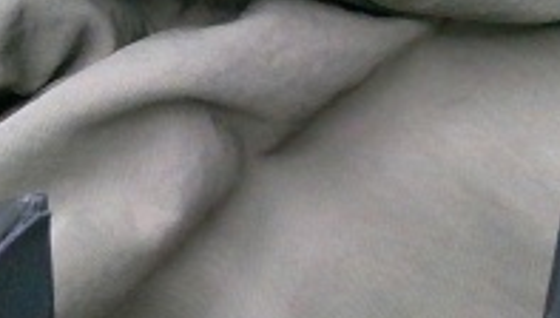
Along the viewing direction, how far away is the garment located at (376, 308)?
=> 0.137 metres
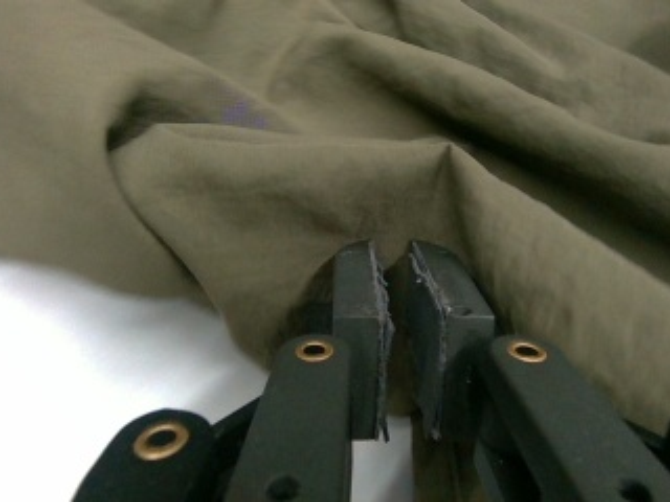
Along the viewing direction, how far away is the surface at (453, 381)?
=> 0.079 metres
